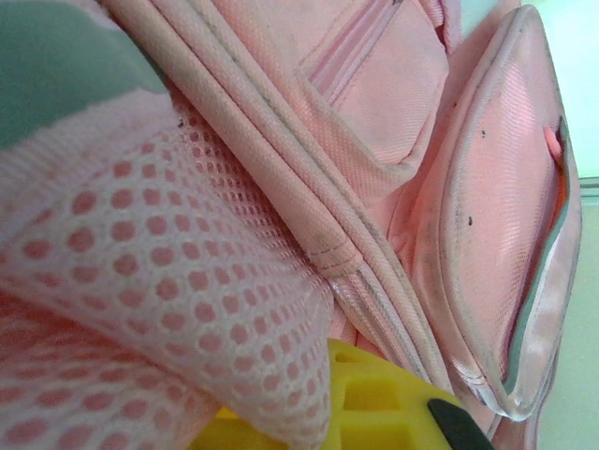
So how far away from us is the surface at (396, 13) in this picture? 18.2 cm
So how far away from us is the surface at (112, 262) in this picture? 4.7 cm
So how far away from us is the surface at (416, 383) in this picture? 7.0 cm
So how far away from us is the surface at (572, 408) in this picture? 57.8 cm
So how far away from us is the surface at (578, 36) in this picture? 42.7 cm
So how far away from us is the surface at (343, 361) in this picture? 7.9 cm
